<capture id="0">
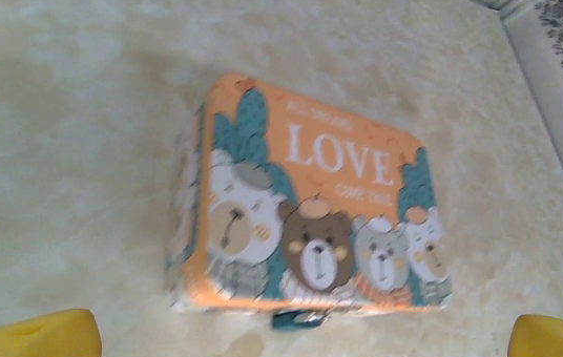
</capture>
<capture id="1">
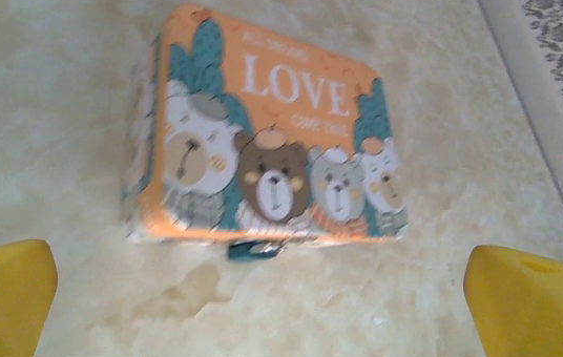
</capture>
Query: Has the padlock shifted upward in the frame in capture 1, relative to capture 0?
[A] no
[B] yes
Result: B
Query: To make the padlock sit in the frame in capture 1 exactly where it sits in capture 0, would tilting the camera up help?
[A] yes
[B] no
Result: A
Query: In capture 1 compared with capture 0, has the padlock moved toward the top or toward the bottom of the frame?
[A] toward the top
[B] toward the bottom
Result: A
